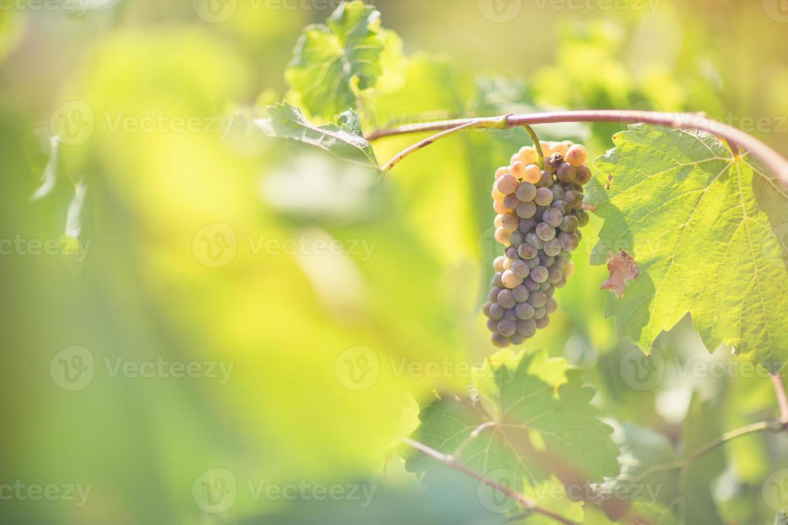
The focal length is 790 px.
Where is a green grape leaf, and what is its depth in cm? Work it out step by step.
Pixel: (523, 429)
Endpoints: (416, 429), (611, 431)
Size in pixels = sqrt((611 - 416)^2 + (431 - 429)^2) = 195 px
True size ≈ 13.2 cm
Distance from the camera = focal length * true size / size in pixels = 790 * 13.2 / 195 = 53.5 cm
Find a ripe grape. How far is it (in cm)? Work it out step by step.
Pixel: (535, 237)
Endpoints: (510, 344), (556, 142)
Size in pixels = sqrt((556 - 510)^2 + (344 - 142)^2) = 207 px
True size ≈ 12.6 cm
Distance from the camera = focal length * true size / size in pixels = 790 * 12.6 / 207 = 48.1 cm
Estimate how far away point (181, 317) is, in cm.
38.8
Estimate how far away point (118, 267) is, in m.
0.422
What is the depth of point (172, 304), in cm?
39.4
